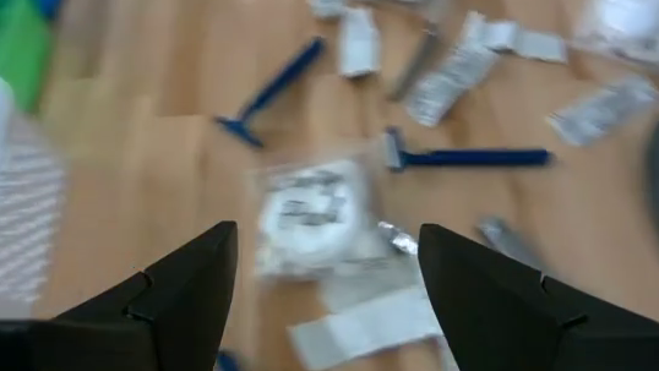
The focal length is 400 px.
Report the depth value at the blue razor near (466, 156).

27.8 cm.

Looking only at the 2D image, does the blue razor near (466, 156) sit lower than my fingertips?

No.

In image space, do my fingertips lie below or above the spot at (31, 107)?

Below.

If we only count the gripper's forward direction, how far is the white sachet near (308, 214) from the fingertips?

12.0 cm.

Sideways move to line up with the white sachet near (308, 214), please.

Left: 0.2 cm.

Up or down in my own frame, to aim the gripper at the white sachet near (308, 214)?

Down.

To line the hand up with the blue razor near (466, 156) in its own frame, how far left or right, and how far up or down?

Right: 11.0 cm, then down: 2.5 cm.

